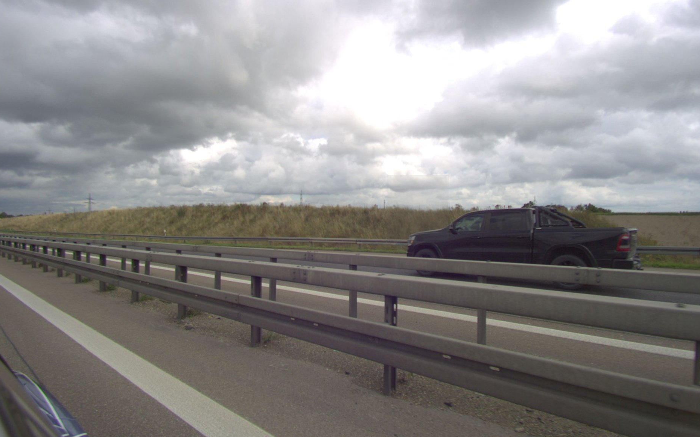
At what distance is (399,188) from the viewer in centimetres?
2273

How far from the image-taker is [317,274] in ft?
39.0

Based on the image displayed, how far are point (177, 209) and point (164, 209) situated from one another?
4279mm

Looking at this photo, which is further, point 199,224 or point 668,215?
point 199,224

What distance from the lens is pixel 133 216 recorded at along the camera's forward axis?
77.0 meters

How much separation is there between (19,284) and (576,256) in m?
14.0

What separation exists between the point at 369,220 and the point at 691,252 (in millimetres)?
33323

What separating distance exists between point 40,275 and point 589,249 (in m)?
15.6

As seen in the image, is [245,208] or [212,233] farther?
[245,208]

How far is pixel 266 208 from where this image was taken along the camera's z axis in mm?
54822

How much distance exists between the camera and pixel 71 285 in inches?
379

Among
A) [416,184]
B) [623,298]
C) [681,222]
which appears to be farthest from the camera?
[416,184]

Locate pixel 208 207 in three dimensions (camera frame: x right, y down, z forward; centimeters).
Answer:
(-2453, -192, 6476)

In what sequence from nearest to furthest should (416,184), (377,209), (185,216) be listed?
(416,184) → (377,209) → (185,216)

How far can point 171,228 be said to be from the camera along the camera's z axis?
59.8m

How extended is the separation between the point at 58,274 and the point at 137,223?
6667 centimetres

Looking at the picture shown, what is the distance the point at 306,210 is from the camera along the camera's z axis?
47.8 meters

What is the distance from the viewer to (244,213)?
176 feet

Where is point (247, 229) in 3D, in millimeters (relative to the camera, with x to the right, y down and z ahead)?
(-13189, 1420, 48229)

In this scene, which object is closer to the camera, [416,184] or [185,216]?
[416,184]

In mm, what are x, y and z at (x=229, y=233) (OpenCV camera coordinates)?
(-16195, 1969, 50227)

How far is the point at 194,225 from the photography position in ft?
187

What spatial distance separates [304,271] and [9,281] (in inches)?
330
